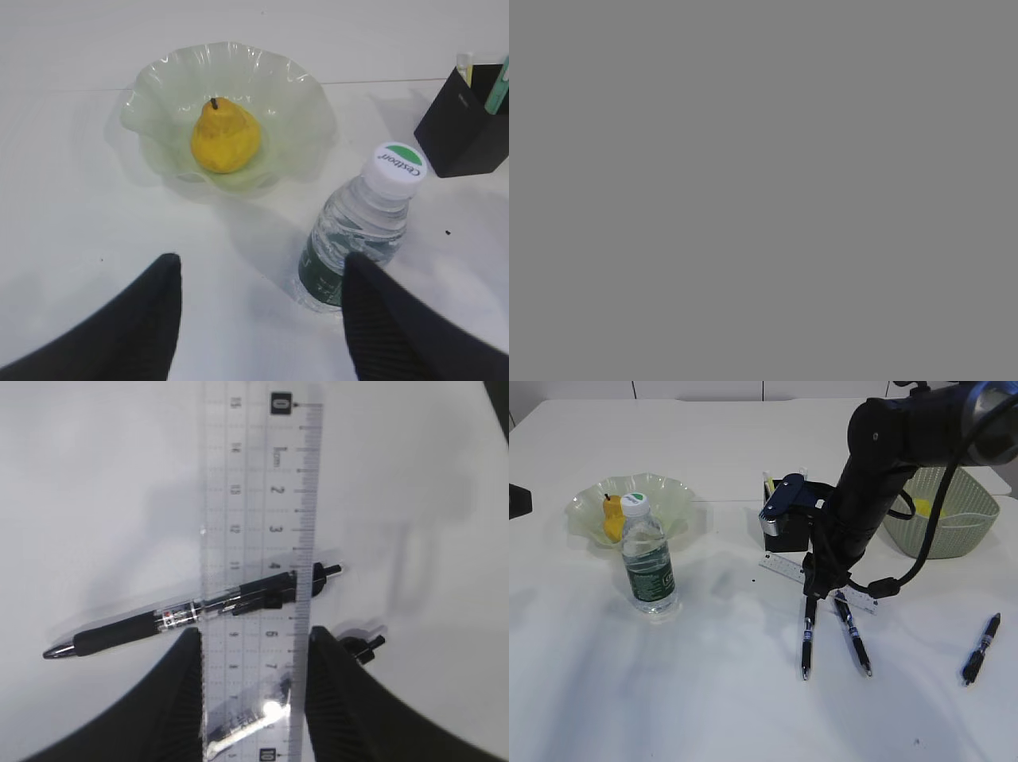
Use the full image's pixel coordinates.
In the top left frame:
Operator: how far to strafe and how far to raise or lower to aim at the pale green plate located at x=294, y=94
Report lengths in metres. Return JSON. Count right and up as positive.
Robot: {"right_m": 0.041, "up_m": 0.003}
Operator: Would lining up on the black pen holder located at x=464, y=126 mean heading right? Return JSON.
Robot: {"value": true}
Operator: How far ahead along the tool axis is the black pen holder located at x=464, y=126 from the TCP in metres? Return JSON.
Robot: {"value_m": 0.296}
